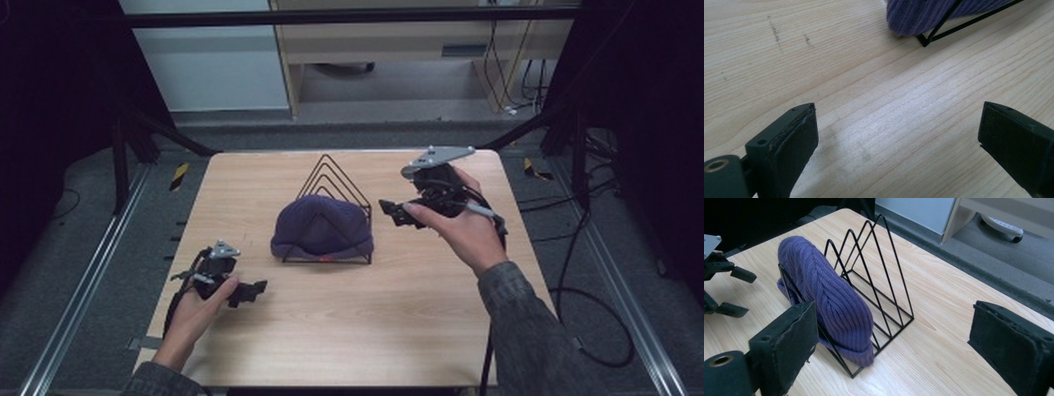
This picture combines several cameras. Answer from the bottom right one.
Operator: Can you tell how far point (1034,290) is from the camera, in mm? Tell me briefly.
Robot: In this image, the depth of point (1034,290) is roughly 1179 mm.
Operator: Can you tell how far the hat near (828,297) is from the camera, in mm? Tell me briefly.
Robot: In this image, the depth of the hat near (828,297) is roughly 199 mm.
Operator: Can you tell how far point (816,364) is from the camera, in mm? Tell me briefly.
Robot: In this image, the depth of point (816,364) is roughly 296 mm.
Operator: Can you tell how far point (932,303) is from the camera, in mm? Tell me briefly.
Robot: In this image, the depth of point (932,303) is roughly 382 mm.
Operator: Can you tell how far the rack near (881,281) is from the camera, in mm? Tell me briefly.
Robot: In this image, the depth of the rack near (881,281) is roughly 416 mm.
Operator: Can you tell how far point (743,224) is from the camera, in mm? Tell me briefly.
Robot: In this image, the depth of point (743,224) is roughly 1238 mm.
